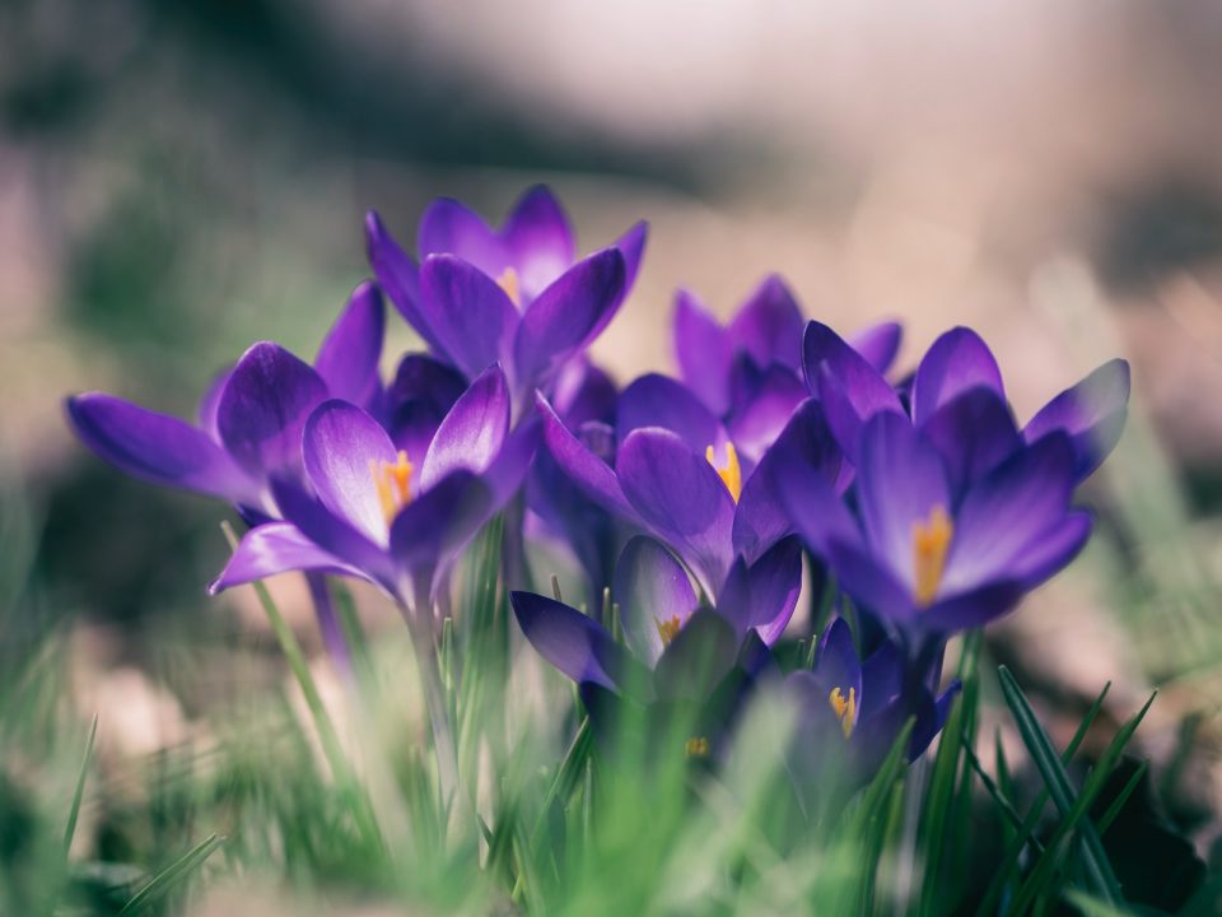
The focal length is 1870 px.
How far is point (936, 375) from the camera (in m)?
0.267
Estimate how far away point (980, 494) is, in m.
0.247
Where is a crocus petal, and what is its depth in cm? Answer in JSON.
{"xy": [158, 448], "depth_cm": 28.2}
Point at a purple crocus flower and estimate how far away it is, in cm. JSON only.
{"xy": [391, 496], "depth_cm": 27.2}
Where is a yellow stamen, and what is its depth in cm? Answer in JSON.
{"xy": [931, 553], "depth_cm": 24.7}
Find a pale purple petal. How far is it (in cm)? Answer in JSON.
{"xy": [470, 429], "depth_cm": 26.7}
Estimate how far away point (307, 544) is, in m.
0.265
